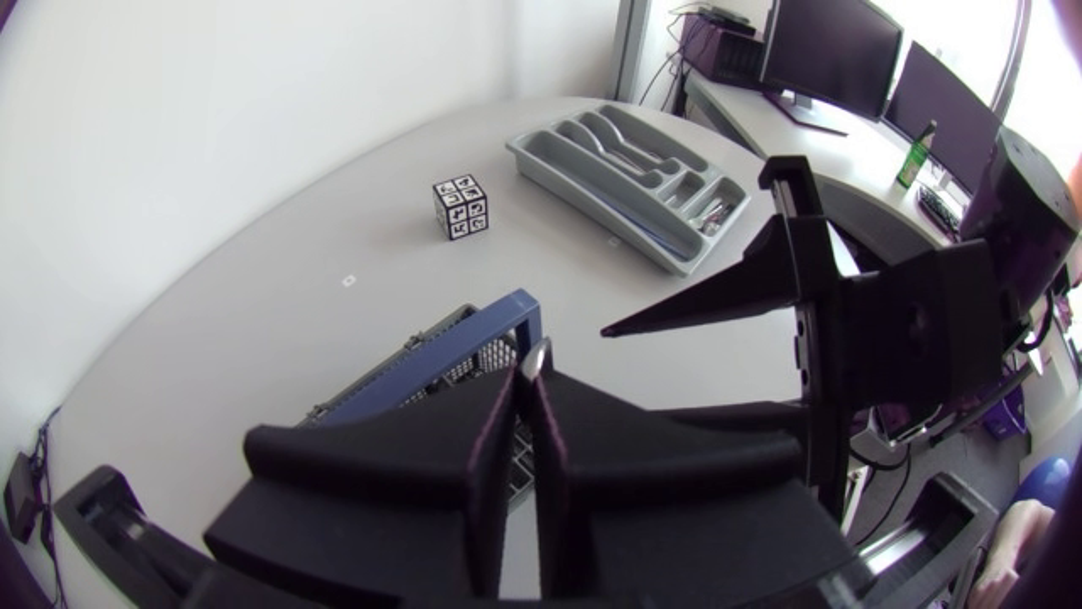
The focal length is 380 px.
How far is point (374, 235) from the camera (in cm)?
54.2
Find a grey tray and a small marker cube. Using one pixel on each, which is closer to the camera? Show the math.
Grey tray: at (634, 161), depth: about 67.7 cm
Small marker cube: at (460, 205), depth: about 50.2 cm
Depths: 50.2 < 67.7
Closer to the camera: small marker cube
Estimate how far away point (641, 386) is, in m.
0.404
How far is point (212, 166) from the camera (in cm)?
45.6
